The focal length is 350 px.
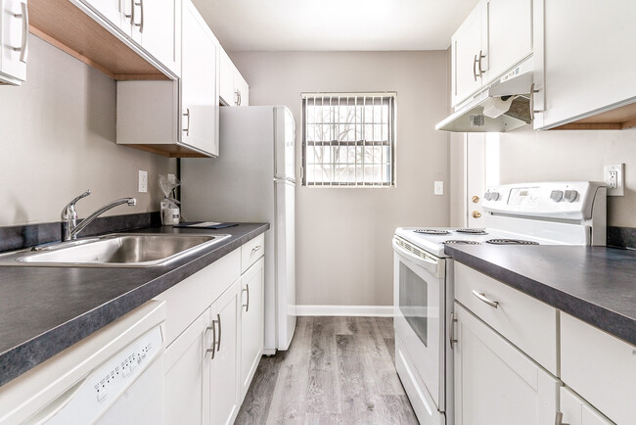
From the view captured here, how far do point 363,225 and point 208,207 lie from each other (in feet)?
4.65

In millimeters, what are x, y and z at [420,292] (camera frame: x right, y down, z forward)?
(477, 372, 1624)

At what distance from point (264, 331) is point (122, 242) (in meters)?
1.16

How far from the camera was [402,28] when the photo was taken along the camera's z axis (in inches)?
109

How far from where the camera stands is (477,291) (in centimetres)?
113

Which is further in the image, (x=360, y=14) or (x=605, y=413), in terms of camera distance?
(x=360, y=14)

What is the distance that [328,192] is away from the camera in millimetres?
3186

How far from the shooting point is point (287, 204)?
246 centimetres

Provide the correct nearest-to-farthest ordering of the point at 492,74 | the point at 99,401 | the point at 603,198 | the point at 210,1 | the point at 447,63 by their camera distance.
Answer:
the point at 99,401
the point at 603,198
the point at 492,74
the point at 210,1
the point at 447,63

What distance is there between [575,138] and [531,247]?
61 cm

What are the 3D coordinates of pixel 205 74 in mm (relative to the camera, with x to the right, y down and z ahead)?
(-658, -807, 2045)

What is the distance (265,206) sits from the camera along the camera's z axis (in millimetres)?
2361

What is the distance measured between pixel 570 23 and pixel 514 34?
396 millimetres

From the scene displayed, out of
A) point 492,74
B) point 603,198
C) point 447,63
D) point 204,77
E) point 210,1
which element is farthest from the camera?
point 447,63

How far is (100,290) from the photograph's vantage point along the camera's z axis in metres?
0.68

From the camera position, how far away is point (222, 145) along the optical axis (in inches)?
93.4

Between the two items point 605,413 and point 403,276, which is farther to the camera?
point 403,276

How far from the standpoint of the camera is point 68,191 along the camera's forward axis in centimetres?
144

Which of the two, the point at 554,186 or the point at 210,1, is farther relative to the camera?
the point at 210,1

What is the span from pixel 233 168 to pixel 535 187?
177 cm

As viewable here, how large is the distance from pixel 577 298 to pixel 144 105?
72.9 inches

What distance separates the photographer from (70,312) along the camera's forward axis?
1.78ft

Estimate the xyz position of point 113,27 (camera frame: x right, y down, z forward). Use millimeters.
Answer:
(-695, -625, 1181)
